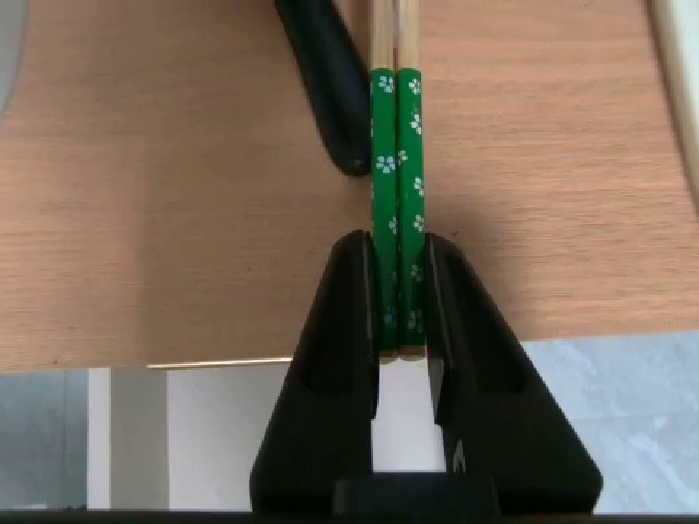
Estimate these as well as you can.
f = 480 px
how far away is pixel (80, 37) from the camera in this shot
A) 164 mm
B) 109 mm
A
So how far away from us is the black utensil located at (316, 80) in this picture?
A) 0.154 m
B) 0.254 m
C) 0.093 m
A
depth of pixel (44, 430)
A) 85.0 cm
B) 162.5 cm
A
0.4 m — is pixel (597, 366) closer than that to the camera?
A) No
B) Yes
A
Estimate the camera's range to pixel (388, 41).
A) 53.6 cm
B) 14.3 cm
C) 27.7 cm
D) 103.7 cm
B
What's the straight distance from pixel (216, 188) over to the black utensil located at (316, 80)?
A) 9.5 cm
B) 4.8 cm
B
